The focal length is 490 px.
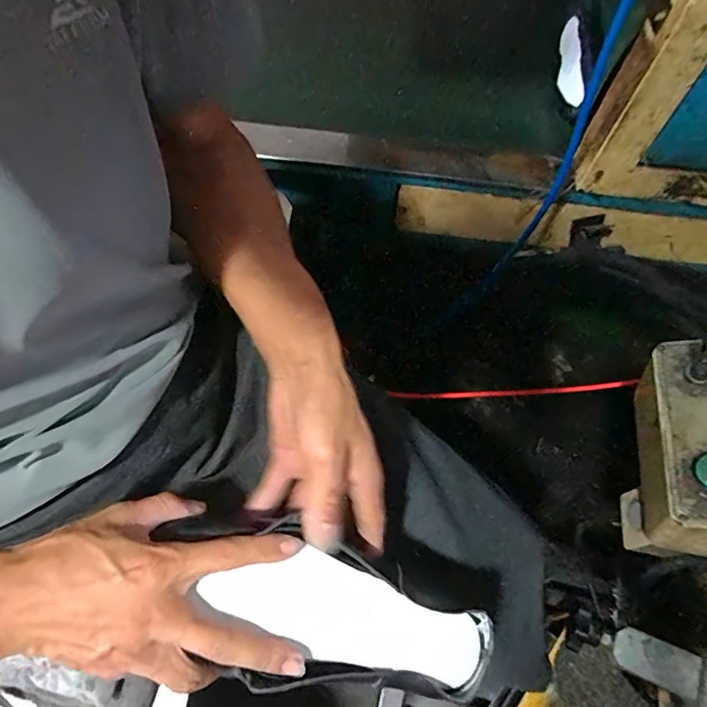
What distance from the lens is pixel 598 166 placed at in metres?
0.803

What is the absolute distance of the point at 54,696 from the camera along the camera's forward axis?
0.453m

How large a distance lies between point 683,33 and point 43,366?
0.808 meters

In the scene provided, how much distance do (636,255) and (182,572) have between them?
95.5 centimetres

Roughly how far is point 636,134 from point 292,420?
0.682 meters

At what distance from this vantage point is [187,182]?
0.398 m

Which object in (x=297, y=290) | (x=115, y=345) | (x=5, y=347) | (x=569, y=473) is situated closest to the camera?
(x=5, y=347)

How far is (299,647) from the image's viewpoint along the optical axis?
32.7 centimetres

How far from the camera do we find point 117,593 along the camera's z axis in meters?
0.285

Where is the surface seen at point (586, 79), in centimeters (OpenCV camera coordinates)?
(39.7, -46.7, 86.8)

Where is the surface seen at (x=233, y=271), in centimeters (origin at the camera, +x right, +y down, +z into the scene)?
(-9.6, -6.6, 39.6)

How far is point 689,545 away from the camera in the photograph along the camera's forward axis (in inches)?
23.38

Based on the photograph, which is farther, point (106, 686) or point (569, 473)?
point (569, 473)

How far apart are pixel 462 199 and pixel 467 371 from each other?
396mm

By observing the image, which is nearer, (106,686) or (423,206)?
(106,686)

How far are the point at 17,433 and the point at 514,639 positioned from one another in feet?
1.615

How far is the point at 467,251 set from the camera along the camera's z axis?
0.968 m

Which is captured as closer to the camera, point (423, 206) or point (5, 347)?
point (5, 347)

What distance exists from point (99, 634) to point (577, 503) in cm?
101.3

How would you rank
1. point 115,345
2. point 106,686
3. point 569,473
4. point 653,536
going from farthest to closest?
point 569,473
point 653,536
point 106,686
point 115,345

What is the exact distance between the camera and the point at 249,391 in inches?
18.36

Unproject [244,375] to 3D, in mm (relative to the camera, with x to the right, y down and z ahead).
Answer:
(-104, 21, 467)

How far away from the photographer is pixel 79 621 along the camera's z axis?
279mm
